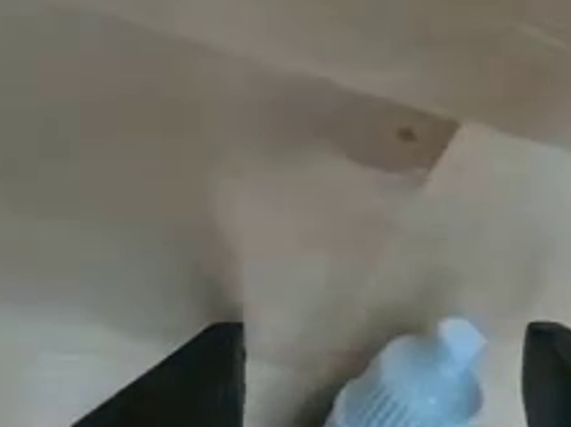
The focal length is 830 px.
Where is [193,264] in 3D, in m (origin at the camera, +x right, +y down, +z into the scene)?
(-0.011, 0.006, 0.101)

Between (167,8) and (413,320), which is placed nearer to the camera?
(167,8)

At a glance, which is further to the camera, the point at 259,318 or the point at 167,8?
the point at 259,318

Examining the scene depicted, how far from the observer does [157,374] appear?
8.8 cm

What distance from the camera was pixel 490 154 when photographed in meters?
0.093

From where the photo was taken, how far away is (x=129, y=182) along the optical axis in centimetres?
9.2

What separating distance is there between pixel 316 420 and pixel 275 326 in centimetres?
2.2

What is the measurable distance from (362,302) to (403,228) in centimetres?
1.3

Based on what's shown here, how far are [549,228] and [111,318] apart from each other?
5.5cm

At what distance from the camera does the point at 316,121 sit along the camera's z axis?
0.088 m

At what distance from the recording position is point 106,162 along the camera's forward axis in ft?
0.296

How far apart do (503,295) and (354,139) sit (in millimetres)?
33

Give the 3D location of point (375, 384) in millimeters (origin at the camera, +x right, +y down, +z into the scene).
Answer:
(12, 22, 108)

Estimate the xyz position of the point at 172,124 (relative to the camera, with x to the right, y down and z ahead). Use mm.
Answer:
(-12, -9, 87)

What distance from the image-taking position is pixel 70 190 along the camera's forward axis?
92mm

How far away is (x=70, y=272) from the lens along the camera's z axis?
100mm

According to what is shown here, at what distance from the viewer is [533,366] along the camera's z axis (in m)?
0.107

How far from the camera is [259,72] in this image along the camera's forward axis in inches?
3.30

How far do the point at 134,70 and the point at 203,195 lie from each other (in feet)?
0.056

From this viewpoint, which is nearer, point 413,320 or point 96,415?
point 96,415

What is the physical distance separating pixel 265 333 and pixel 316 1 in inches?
1.86
